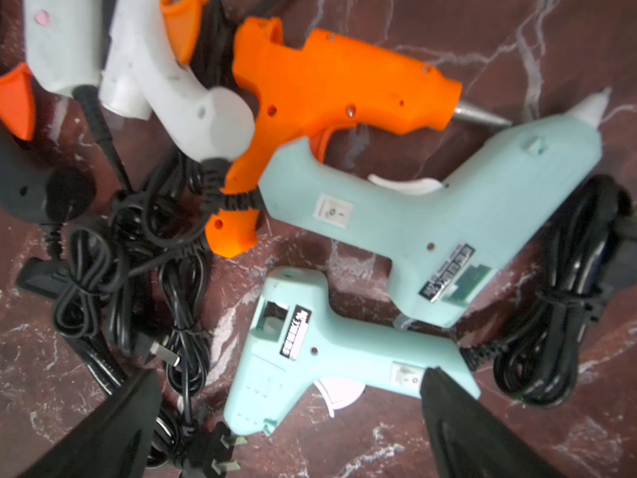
Looking at the gripper, is the larger mint gun at (440,215) off to its left or its right? -> right
Say how the jaws should travel, in their own frame, to arrive at the orange gun at (329,81). Answer in cm. Round it. Use signs: + is right and up and forward. -> (2, 8, 8)
If I want the jaws centered on the larger mint gun at (440,215) vertically in the wrist view, how far up or down do I go in cm? Round it. Count up as positive. -> 3
I'm aiming for the small mint gun at (329,358): left or right from here? -> right
If the gripper moves 2 cm in the direction it points, is it still short of the larger mint gun at (440,215), or not? -> yes
